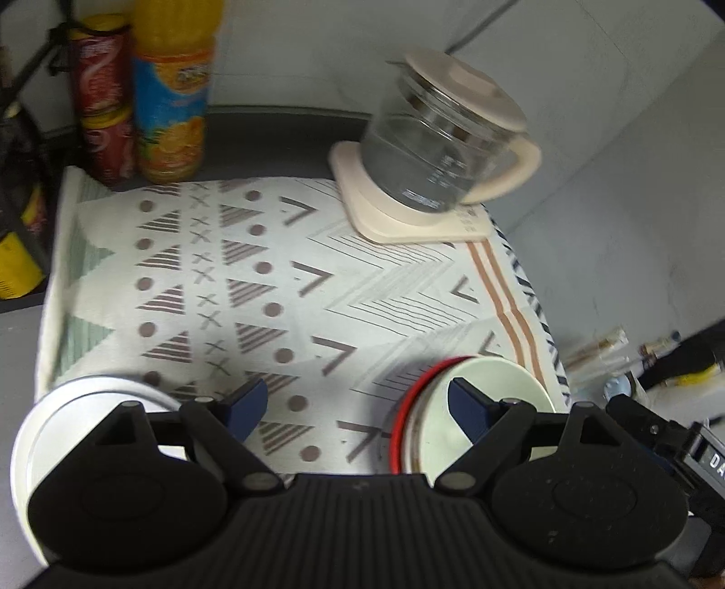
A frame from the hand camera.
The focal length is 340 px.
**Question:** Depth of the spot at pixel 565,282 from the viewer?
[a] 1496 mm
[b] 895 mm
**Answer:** [b] 895 mm

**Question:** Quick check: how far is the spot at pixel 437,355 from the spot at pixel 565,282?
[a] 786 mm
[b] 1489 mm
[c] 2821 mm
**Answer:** [a] 786 mm

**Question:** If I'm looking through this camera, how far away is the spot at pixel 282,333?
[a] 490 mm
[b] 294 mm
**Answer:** [b] 294 mm

